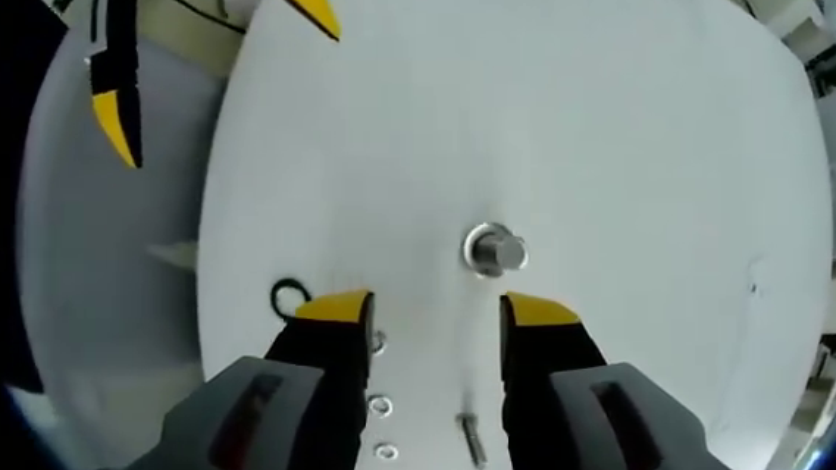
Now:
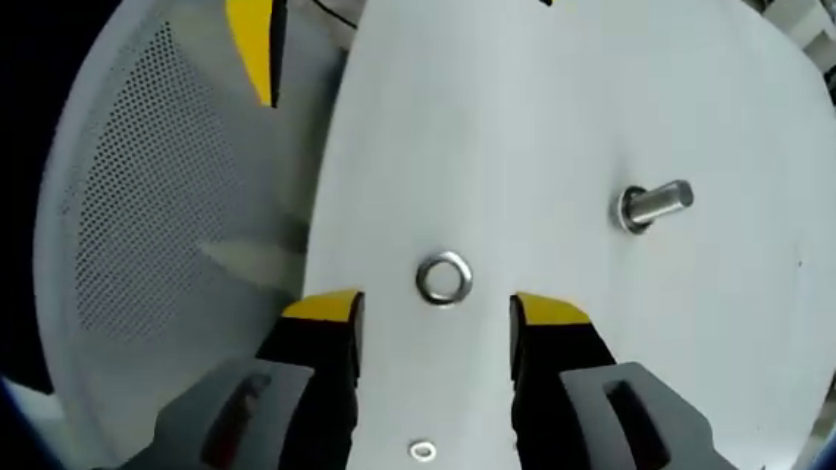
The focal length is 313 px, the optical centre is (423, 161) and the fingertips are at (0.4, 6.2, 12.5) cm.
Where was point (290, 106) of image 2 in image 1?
[175, 132]
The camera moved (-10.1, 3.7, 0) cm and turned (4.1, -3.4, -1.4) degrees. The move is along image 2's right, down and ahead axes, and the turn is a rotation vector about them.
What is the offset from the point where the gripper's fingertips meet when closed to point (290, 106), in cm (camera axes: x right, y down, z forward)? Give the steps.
In image 1: (175, 132)
Lens distortion: too large to triangulate
Depth ≈ 21.2 cm
Right of the camera ≈ -9.8 cm
Down from the camera ≈ -4.0 cm
Offset = (right, down, depth) − fingertips = (-9.8, -4.0, 21.2) − (0.4, 6.2, 12.5) = (-10.2, -10.2, 8.7) cm
Between the fingers? no
